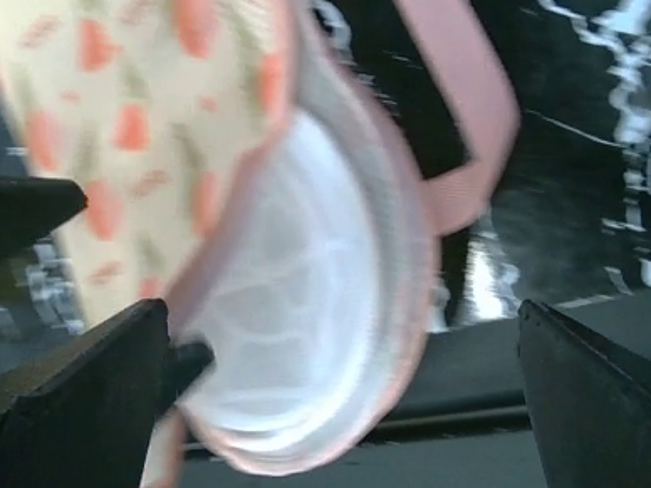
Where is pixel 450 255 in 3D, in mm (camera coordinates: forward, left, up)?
(250, -48, -4)

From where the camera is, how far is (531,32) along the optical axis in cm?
21.7

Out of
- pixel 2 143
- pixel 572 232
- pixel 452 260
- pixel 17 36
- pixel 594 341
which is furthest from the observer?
pixel 2 143

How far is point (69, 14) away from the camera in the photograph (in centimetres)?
30.0

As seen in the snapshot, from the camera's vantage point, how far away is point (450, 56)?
0.23m

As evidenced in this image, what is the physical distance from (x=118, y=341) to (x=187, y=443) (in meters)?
0.25

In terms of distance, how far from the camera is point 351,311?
25.4cm

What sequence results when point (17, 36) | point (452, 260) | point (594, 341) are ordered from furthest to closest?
point (17, 36)
point (452, 260)
point (594, 341)

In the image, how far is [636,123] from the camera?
20.6 cm

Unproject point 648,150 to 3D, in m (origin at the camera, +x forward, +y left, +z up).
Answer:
(0.206, -0.103, 0.030)

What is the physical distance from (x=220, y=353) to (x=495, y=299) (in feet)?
0.41

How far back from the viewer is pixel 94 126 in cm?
30.3

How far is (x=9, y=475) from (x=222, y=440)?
0.22 metres

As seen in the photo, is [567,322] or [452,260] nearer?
[567,322]

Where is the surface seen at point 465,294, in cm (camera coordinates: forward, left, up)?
(25.0, -5.4, -1.9)

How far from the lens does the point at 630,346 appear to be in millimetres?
226

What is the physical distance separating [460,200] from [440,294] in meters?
0.04

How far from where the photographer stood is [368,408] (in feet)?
0.84

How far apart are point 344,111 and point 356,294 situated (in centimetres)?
6.9

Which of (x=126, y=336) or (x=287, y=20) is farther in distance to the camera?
(x=287, y=20)

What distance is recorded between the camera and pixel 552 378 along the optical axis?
0.413 feet

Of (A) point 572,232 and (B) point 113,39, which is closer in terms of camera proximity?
(A) point 572,232

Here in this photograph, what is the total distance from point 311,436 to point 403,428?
0.04 m
